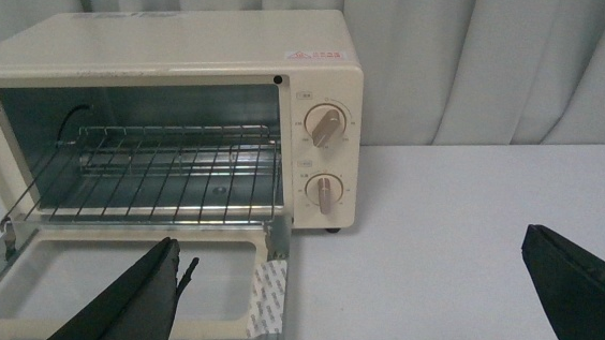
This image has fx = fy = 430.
Q: How far must I translate sideways so my jaws align with the sticker located at (264, 321)? In cm, please. Roughly is fine.
A: left 4
Q: Teleop check: in the wrist view, should I jog up or down to line up with the sticker located at (264, 321), and how far? In cm, please. Roughly is fine.
A: down 23
Q: Along the approach vector, what's the offset from the TCP to the sticker located at (264, 321)? In cm, please. Roughly is fine. Number only.
A: 15
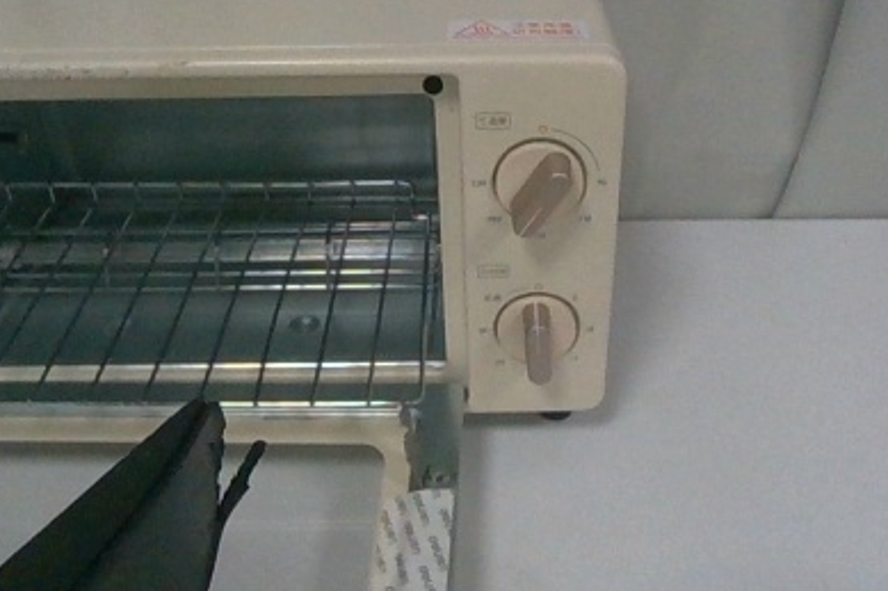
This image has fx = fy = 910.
Q: How far must I translate sideways so my jaws align with the sticker located at (405, 587)? In cm, please. Roughly is fine.
A: left 4
Q: Teleop check: in the wrist view, should I jog up or down to line up with the sticker located at (405, 587), and how far? In cm, please. Roughly is fine.
A: down 22
Q: Along the approach vector, what's the offset from the TCP to the sticker located at (405, 587)? In cm, please. Roughly is fine. Number only.
A: 14
